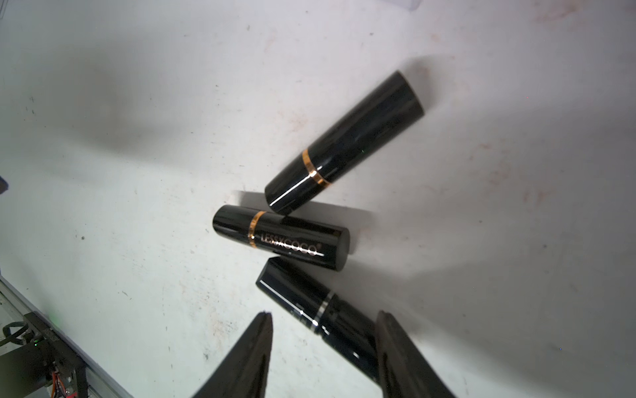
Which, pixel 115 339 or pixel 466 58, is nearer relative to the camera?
pixel 466 58

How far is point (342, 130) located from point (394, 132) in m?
0.020

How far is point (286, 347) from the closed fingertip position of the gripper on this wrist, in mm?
65

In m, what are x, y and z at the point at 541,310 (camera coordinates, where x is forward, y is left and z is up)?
(0.085, -0.084, -0.040)

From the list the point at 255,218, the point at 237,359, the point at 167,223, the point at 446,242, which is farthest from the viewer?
the point at 167,223

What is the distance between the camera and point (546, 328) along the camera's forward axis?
85 mm

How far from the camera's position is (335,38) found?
0.344ft

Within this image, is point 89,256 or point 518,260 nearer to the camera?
point 518,260

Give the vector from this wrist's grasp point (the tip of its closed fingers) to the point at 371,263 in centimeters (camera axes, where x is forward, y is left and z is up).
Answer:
(1.6, -2.5, 2.0)

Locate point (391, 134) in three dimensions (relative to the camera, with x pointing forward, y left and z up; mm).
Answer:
(88, -28, 23)

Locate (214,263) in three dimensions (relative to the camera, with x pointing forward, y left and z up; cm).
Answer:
(16.2, 7.7, -4.5)

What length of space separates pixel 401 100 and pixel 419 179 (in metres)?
0.034

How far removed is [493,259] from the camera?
0.293 feet

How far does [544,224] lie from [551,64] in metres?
0.052

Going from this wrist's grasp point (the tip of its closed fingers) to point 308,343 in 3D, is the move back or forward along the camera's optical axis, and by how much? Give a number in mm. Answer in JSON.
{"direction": "forward", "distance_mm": 40}

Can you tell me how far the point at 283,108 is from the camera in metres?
0.121

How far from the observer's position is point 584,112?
0.074m

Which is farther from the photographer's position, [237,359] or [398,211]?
[398,211]

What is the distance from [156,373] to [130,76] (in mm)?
257

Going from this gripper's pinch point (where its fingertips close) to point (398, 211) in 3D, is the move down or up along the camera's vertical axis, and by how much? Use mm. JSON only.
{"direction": "up", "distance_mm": 45}

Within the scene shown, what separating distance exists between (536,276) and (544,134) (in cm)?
4.9

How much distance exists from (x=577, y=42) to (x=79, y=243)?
42.9 centimetres

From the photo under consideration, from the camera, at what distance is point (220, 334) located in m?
0.170

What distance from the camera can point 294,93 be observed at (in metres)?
0.117

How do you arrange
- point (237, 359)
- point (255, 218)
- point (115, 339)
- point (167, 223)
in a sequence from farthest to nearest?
point (115, 339) → point (167, 223) → point (255, 218) → point (237, 359)

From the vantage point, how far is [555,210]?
8.0 centimetres

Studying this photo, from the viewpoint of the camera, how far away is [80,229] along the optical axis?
25.9 cm
